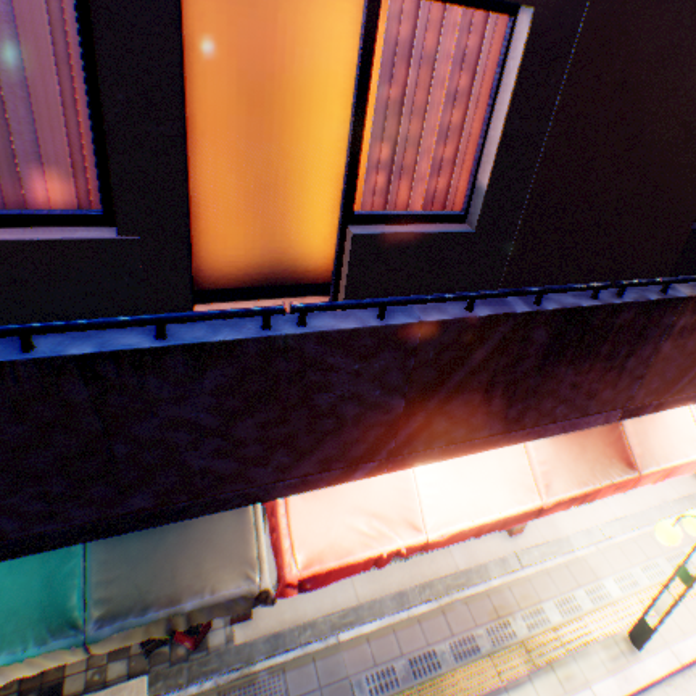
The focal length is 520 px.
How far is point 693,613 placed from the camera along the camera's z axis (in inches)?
286

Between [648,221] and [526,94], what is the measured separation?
209 centimetres

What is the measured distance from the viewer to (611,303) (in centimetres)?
304

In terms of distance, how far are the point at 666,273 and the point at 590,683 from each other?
16.7ft

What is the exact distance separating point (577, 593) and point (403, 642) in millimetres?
2608

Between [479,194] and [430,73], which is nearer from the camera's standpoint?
[430,73]

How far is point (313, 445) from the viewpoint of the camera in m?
3.00

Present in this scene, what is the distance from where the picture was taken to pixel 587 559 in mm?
7783

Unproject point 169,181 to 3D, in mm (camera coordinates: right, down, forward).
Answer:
(-1053, -1024, 3171)

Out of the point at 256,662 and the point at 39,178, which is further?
the point at 256,662

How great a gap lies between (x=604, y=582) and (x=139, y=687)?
6038mm

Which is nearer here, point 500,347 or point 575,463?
point 500,347

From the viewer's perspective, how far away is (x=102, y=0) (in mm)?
2521

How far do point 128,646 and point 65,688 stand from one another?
24.1 inches

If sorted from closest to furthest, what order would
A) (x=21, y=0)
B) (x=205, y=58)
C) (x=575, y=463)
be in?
(x=21, y=0) < (x=205, y=58) < (x=575, y=463)

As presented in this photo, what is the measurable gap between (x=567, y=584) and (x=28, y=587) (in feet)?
21.5

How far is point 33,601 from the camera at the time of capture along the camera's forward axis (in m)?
4.10

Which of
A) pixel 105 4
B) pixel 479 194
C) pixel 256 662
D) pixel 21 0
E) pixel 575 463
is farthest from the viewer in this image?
pixel 256 662

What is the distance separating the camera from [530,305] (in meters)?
2.90

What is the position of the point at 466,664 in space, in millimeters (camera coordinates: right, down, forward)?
(1491, 3780, 6622)

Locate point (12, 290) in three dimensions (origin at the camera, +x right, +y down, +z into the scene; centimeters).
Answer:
(-198, -37, 336)

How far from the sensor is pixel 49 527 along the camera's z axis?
278 cm

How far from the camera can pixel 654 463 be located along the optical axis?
223 inches
